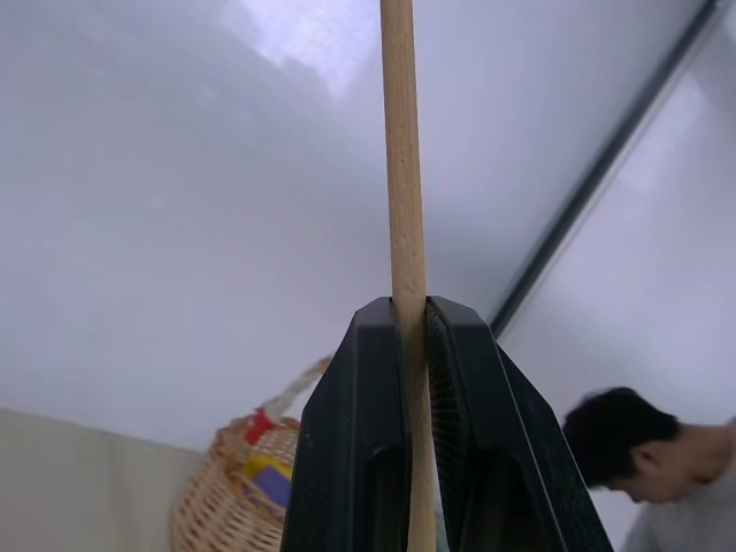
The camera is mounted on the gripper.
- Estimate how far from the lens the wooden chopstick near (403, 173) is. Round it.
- 10 centimeters
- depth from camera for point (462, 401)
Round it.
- 6 centimeters
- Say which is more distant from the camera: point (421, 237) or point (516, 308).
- Point (516, 308)
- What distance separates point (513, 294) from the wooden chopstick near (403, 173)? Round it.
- 101 centimeters
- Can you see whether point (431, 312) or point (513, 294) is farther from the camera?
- Point (513, 294)
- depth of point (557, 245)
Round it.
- 98 centimeters
